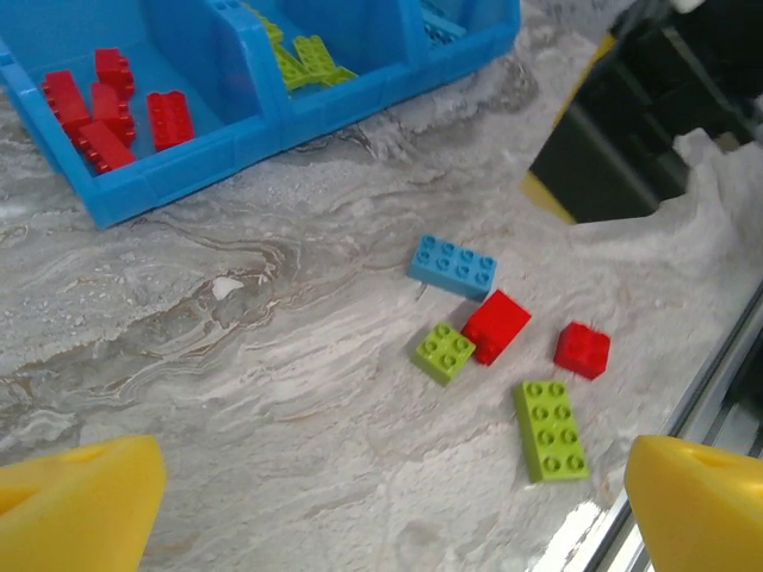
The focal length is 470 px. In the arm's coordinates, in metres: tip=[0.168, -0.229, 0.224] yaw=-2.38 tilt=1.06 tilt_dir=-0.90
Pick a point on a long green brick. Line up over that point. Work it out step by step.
Long green brick: at (551, 430)
Going straight down, the gripper lands at: (335, 554)
Offset right in the picture: about 0.133 m
Offset up in the picture: about 0.072 m
Picture right, in the arm's axes = (cos(yaw), sin(yaw)) = (cos(-2.38), sin(-2.38)) = (-0.724, -0.690)
Picture up, in the arm's axes = (-sin(yaw), cos(yaw)) = (0.690, -0.724)
Move = offset right * picture right + offset up * picture up = 0.133 * (-0.724, -0.690) + 0.072 * (0.690, -0.724) = (-0.047, -0.144) m
New position = tip + move = (0.168, -0.229) + (-0.047, -0.144) = (0.121, -0.373) m
Distance to move = sqrt((-0.047)^2 + (-0.144)^2) = 0.151 m
Already lined up (within 0.02 m)? 0.151 >= 0.02, so no
